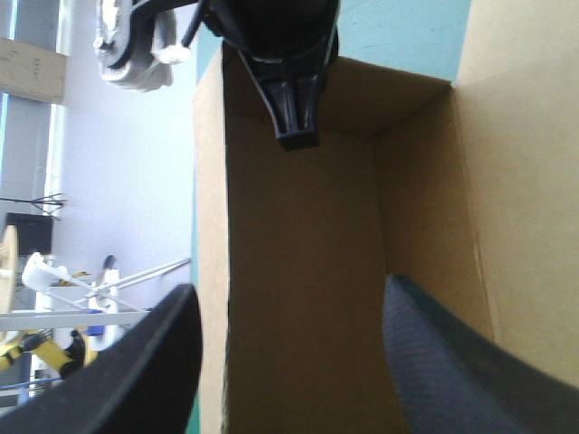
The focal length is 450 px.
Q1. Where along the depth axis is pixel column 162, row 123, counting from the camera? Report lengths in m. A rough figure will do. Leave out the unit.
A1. 3.0

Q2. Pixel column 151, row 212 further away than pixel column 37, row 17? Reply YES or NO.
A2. NO

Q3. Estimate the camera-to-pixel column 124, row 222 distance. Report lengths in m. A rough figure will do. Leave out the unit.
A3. 3.4

